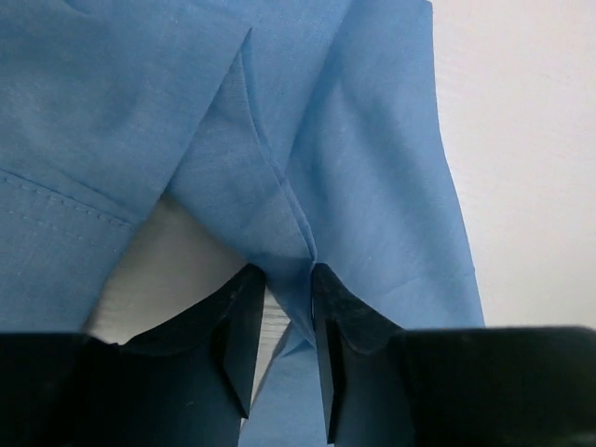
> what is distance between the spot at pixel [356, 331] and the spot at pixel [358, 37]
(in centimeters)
10.8 centimeters
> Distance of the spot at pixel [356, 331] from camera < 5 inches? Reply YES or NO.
YES
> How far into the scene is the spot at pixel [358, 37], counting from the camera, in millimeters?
133 millimeters
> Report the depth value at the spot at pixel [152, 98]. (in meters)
0.112 meters
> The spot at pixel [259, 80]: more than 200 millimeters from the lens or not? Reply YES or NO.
NO
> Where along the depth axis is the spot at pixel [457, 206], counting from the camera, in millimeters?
166 millimeters
